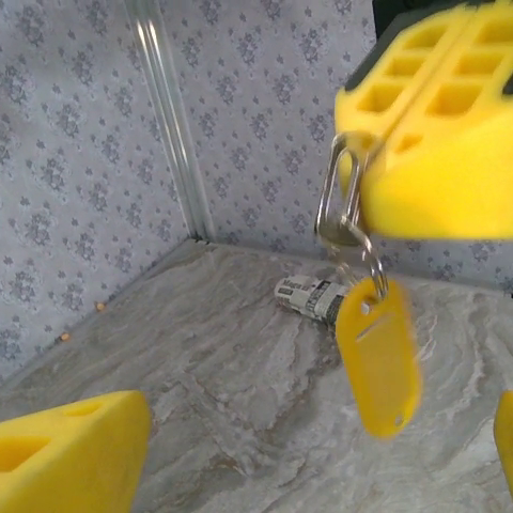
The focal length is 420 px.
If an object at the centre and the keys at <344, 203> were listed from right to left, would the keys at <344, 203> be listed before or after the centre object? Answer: Before
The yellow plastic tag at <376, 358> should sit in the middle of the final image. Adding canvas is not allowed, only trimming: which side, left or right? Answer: Left
